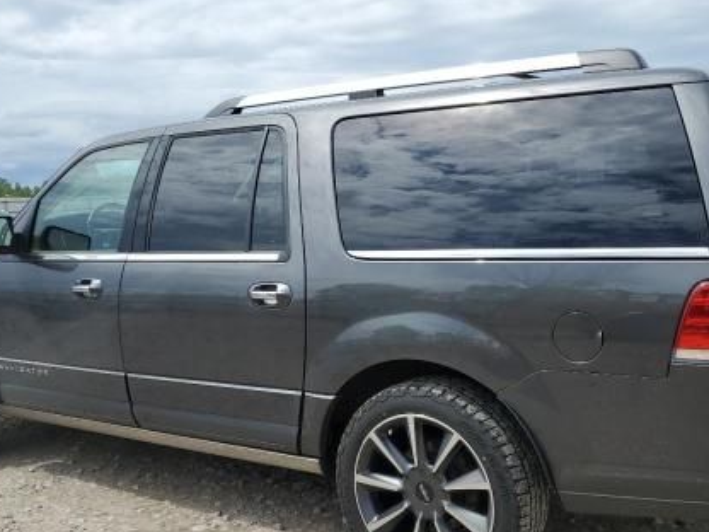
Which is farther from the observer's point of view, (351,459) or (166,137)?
(166,137)

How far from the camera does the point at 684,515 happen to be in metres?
2.62

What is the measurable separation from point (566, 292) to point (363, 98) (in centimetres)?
127

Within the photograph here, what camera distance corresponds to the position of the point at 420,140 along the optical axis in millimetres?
3156

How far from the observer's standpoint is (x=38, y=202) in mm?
4446

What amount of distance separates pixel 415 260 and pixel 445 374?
0.44m

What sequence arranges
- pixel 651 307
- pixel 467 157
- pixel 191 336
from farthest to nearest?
1. pixel 191 336
2. pixel 467 157
3. pixel 651 307

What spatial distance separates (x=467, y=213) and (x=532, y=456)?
34.7 inches

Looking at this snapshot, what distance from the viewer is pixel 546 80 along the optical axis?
115 inches

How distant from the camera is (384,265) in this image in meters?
3.12

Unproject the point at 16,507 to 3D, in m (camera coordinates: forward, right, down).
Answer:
(4.13, -1.68, 1.20)

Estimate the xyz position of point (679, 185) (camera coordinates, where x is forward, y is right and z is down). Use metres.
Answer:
(2.58, 1.01, -0.25)

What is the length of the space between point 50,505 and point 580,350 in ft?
9.31

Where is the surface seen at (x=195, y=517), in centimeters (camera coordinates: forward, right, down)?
(390, -75, 119)

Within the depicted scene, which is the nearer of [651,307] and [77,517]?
[651,307]

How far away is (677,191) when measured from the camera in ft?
8.47

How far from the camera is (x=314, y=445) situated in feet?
11.0

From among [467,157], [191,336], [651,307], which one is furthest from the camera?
[191,336]

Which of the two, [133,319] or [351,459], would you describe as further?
[133,319]

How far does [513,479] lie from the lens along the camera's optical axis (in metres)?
2.80

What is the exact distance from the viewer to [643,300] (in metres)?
2.56

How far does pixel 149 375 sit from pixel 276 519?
2.92 feet

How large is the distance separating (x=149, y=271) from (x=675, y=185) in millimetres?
2301
